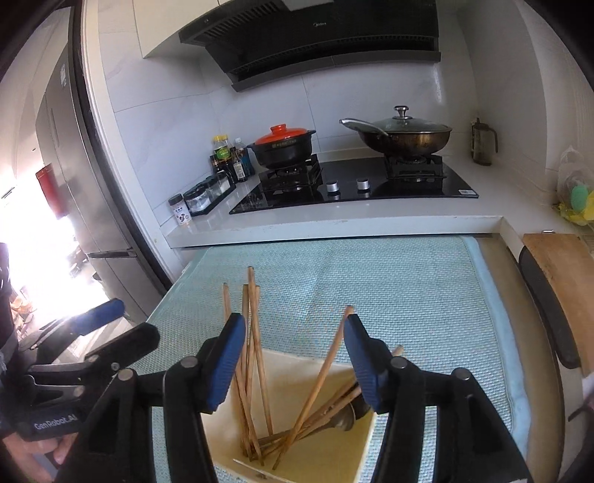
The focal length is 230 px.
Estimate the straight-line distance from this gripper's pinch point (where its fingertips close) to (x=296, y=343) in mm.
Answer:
248

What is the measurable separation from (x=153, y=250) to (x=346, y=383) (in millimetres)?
763

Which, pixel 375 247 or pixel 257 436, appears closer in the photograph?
pixel 257 436

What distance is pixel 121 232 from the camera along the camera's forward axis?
0.714 m

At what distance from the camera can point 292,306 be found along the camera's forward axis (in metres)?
0.421

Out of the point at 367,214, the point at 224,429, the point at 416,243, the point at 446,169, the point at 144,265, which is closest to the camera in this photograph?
the point at 224,429

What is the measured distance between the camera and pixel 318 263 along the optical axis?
49.8 cm

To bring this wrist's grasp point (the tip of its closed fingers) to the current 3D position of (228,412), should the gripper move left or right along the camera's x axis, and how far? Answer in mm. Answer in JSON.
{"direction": "left", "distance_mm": 74}

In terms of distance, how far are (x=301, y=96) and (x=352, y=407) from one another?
106.6 centimetres

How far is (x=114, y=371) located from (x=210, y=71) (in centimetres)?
126.4

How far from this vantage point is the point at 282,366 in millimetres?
209

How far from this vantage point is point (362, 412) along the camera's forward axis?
0.159m

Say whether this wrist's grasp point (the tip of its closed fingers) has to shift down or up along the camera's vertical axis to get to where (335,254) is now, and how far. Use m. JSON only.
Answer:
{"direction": "up", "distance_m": 0.042}

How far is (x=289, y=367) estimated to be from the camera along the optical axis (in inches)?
8.10

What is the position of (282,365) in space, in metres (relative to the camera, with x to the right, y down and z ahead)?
(-0.011, 0.107, 0.209)

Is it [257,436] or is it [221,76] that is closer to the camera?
[257,436]

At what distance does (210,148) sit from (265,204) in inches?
21.52

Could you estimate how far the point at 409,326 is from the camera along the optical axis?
0.319m

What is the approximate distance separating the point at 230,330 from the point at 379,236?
1.568ft

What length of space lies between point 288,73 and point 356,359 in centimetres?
99.7

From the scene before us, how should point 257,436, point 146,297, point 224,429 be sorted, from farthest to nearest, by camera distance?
point 146,297 → point 257,436 → point 224,429

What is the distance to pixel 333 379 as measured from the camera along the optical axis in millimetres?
190

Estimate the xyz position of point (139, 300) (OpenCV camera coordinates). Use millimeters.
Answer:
(-879, 246, 1076)

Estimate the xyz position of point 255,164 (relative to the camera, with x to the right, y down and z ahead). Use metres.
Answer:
(-0.192, -0.470, 1.079)

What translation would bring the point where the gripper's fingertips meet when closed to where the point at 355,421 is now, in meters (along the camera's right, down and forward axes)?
(0.055, 0.114, 0.035)

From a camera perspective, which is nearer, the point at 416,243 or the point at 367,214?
the point at 416,243

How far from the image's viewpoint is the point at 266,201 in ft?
2.307
